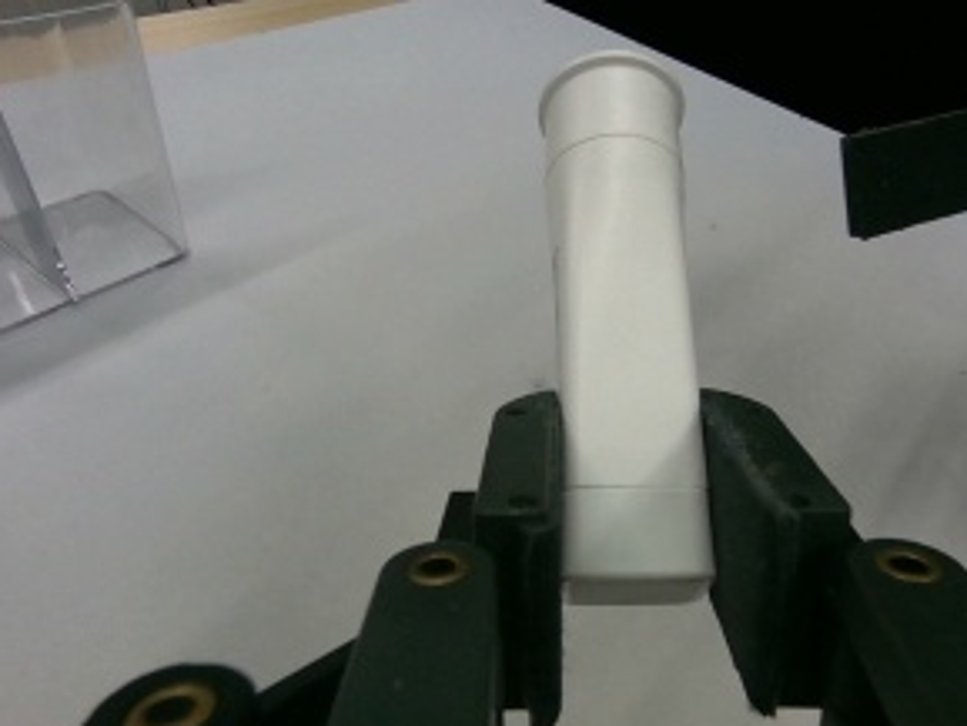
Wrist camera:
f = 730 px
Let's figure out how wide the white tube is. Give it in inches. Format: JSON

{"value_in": 0.7}

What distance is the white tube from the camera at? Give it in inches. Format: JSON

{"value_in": 3.8}

